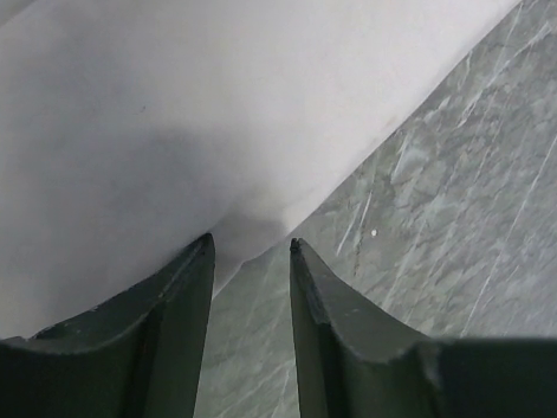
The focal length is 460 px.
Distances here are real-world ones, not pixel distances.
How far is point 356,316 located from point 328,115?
0.089 metres

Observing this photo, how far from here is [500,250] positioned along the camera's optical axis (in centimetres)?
30.3

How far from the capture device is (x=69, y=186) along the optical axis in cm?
11.5

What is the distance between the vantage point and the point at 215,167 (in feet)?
0.454

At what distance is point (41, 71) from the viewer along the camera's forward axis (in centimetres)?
10.3

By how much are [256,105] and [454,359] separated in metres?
0.116

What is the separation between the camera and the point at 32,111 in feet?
0.343

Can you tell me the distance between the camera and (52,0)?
99 millimetres

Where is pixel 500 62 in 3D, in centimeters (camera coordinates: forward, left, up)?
(22.3, -10.8, 7.1)

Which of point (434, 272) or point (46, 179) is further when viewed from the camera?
point (434, 272)

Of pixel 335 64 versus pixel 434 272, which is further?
pixel 434 272

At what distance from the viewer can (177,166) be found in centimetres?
13.1

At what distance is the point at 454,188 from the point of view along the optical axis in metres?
0.239

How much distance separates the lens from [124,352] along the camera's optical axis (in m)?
0.066

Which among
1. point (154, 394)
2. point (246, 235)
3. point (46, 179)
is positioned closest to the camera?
point (154, 394)

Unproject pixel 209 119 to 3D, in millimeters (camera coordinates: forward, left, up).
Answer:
(132, 20, 26)

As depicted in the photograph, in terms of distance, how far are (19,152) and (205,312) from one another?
0.072 meters

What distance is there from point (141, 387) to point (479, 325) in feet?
0.997

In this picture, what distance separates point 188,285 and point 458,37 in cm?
15.1

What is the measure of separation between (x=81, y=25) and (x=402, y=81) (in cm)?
11.8

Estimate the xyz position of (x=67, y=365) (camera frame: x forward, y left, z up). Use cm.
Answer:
(4.8, 2.2, -1.6)

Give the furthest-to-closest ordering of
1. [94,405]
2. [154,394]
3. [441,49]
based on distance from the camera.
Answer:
[441,49], [154,394], [94,405]

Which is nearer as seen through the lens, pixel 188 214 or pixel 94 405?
pixel 94 405
